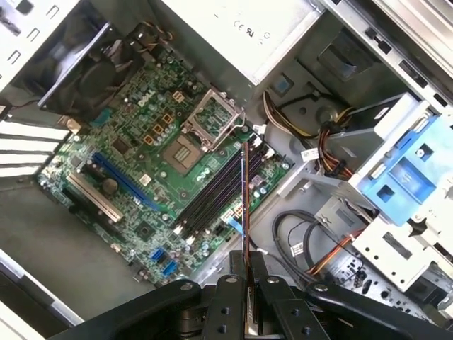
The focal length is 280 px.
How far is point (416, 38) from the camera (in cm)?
20.0
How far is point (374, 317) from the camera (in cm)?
8.8
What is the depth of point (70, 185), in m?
0.370
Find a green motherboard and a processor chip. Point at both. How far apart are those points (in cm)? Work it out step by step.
Green motherboard: at (159, 195), depth ≈ 37.2 cm
Processor chip: at (181, 154), depth ≈ 36.7 cm
Offset in the image plane ≈ 6.2 cm
Depth offset = 37.2 − 36.7 = 0.5 cm
Total distance = √(offset in the image plane² + depth offset²) = √(6.2² + 0.5²) = 6.2 cm
